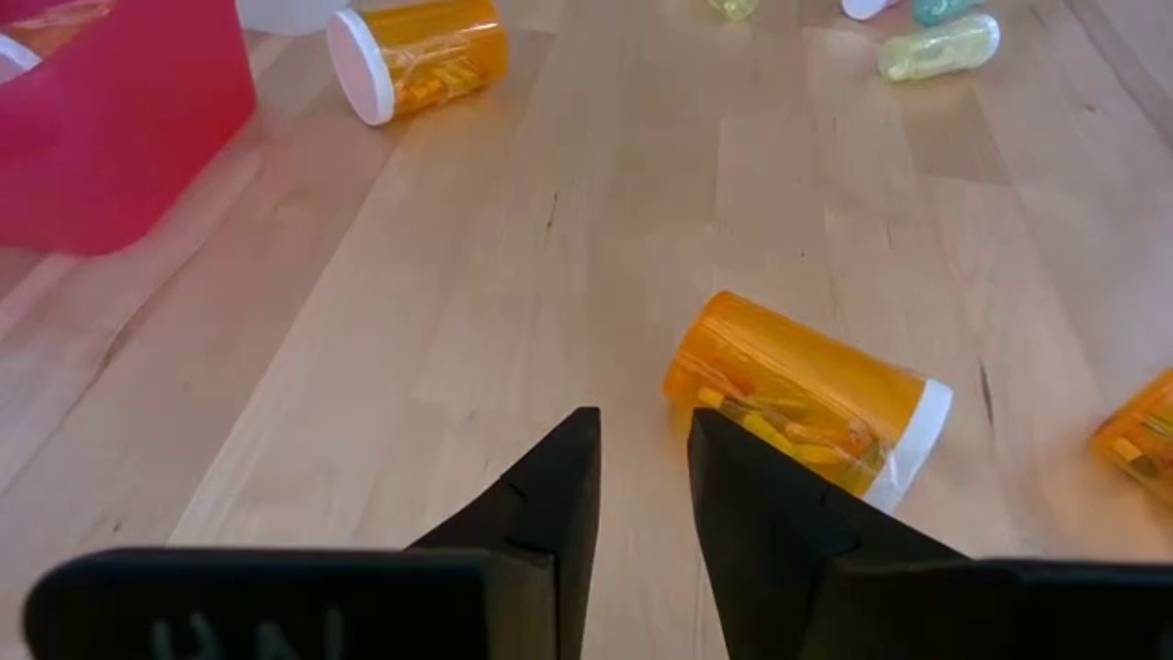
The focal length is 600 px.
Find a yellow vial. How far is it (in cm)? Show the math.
Location: (955, 46)
Edge pixels: (878, 69), (999, 34)
Span in pixels = sqrt((999 - 878)^2 + (69 - 34)^2) = 126 px
True span: about 6.3 cm
Distance from the camera = focal length * true span / span in pixels = 600 * 6.3 / 126 = 30.0 cm
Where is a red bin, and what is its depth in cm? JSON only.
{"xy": [129, 109], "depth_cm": 18.5}
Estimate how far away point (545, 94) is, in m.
0.277
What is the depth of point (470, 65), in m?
0.255
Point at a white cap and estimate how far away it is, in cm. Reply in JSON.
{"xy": [360, 66], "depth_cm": 23.4}
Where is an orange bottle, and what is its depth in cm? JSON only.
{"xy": [416, 54], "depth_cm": 23.8}
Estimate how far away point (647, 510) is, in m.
0.163
